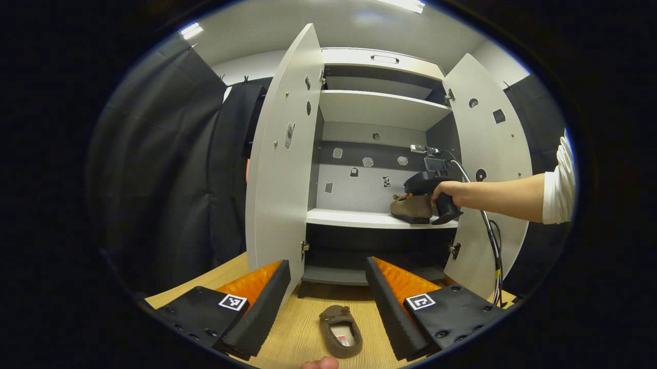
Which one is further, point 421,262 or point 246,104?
point 246,104

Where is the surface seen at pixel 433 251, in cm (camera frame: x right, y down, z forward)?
(45.6, 31.3, 55.0)

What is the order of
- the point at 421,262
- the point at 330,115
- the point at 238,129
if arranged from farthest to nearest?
1. the point at 238,129
2. the point at 330,115
3. the point at 421,262

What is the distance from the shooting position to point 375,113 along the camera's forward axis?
62.9 cm

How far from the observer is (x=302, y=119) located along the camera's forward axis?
343 millimetres

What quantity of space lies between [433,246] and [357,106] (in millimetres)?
748

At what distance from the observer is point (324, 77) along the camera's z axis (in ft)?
1.978

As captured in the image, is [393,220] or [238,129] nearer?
[393,220]

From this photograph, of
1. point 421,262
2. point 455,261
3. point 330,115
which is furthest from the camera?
point 330,115

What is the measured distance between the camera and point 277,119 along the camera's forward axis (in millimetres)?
226

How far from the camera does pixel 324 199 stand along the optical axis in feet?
2.482

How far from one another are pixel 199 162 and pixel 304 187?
87.2cm

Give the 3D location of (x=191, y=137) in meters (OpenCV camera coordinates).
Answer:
(-0.829, -0.349, 0.697)

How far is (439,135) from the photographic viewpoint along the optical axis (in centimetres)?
57.9

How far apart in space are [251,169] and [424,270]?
0.633 m

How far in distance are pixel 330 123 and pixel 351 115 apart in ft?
0.417

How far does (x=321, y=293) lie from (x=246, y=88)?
5.531 ft

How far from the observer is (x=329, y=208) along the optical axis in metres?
0.752

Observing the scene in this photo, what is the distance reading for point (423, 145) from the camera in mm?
715

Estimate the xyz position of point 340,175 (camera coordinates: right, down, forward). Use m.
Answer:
(0.059, -0.065, 0.754)

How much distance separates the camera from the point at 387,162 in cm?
73.4

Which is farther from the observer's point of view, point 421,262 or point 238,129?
point 238,129

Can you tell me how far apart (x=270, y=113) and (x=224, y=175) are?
1.016 m
